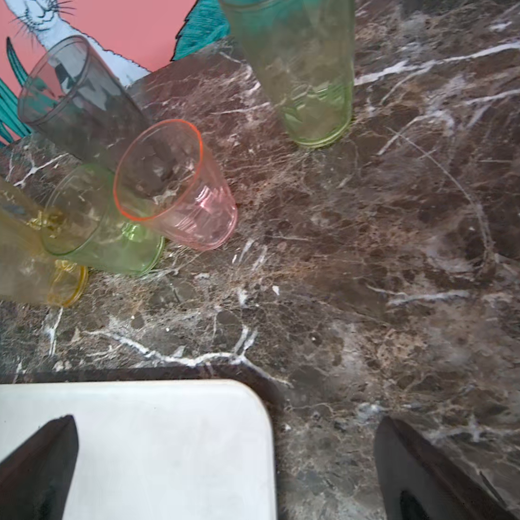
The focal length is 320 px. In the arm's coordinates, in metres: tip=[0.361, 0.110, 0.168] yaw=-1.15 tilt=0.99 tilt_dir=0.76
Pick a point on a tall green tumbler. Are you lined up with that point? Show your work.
Tall green tumbler: pixel (288, 7)
Going straight down, the gripper lands at: (321, 424)
Offset right in the image ~ 0.037 m (measured in the arm's xy plane; from this camera angle, the point appears left of the landing spot)
Offset up in the image ~ 0.200 m
Image right, in the arm's axes = (cos(yaw), sin(yaw)) = (cos(-1.15), sin(-1.15)) = (0.408, -0.913)
Image up, in the arm's axes = (-sin(yaw), cos(yaw)) = (0.913, 0.408)
Move = offset right * image right + offset up * image up = 0.037 * (0.408, -0.913) + 0.200 * (0.913, 0.408) = (0.198, 0.048) m
Goal = tip + move = (0.361, 0.110) + (0.198, 0.048) = (0.559, 0.158) m
Distance to move = sqrt(0.198**2 + 0.048**2) = 0.204 m
Lined up (within 0.02 m)? 0.204 >= 0.02, so no
